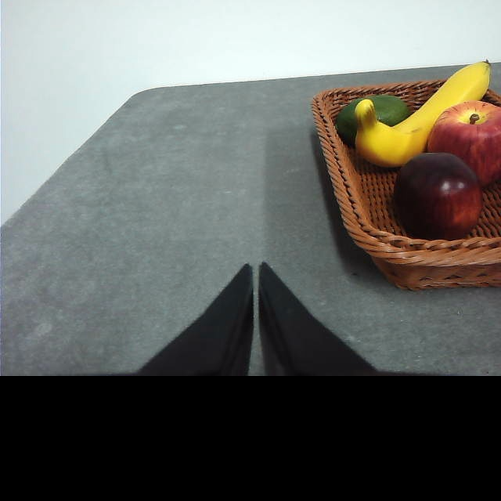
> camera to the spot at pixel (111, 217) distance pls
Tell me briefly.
Roughly 35.9 centimeters from the viewpoint.
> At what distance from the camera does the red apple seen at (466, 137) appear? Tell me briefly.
Approximately 29.6 centimeters.
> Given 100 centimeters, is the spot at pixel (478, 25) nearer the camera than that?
Yep
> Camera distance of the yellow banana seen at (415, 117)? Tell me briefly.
Roughly 36.8 centimeters.
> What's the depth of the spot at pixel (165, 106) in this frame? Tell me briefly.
63.5 centimeters.
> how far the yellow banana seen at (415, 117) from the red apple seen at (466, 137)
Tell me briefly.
That's roughly 7.9 centimeters.
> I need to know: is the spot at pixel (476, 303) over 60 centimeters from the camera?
Nope
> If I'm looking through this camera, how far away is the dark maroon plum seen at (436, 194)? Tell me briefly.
Roughly 25.2 centimeters.
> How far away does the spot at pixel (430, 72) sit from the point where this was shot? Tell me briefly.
It's roughly 66.7 centimeters from the lens.
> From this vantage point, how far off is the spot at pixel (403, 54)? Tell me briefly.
Around 68.9 centimeters.
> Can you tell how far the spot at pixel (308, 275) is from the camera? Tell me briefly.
Roughly 27.3 centimeters.
